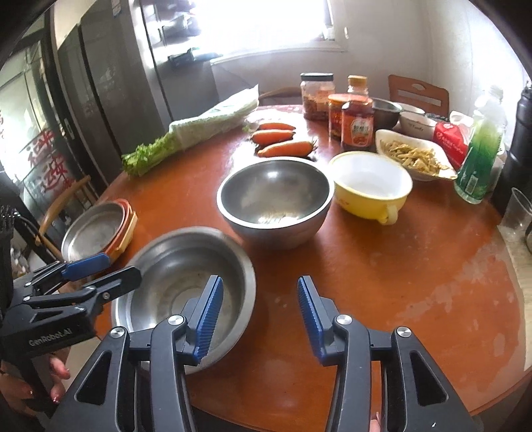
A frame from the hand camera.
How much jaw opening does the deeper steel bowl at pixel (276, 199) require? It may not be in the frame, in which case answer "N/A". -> Approximately 106mm
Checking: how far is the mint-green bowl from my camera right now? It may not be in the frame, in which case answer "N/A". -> N/A
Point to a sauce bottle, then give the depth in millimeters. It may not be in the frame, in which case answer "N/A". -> (357, 116), 291mm
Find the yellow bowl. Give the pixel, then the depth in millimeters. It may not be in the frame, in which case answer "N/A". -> (371, 184), 260mm
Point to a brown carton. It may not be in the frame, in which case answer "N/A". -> N/A
